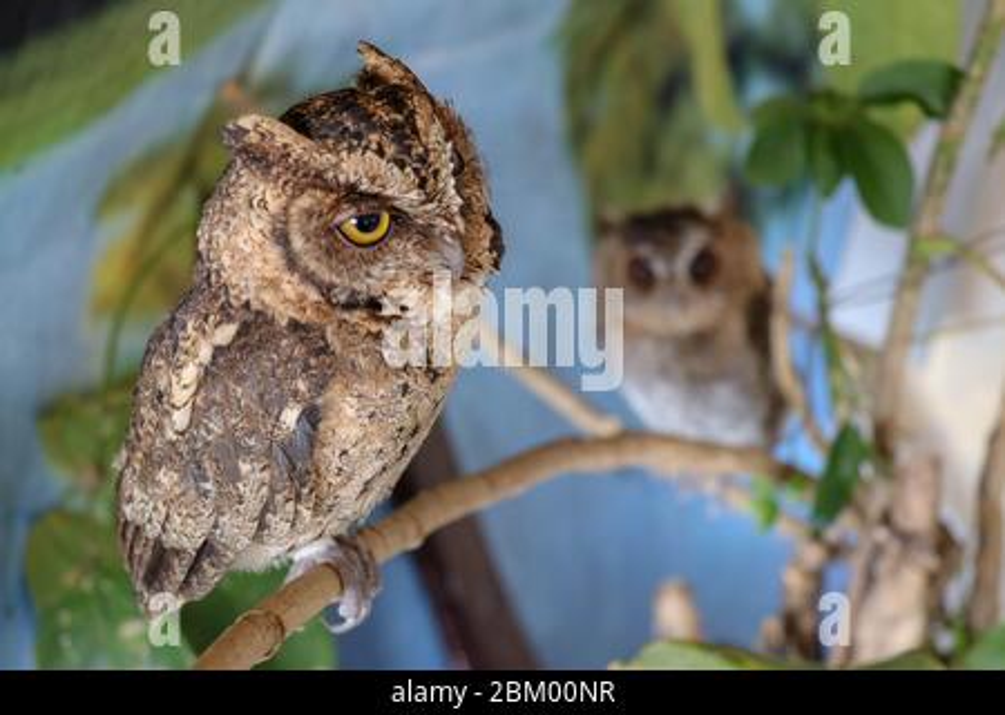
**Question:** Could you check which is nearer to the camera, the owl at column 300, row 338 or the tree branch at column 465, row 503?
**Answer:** That would be the owl.

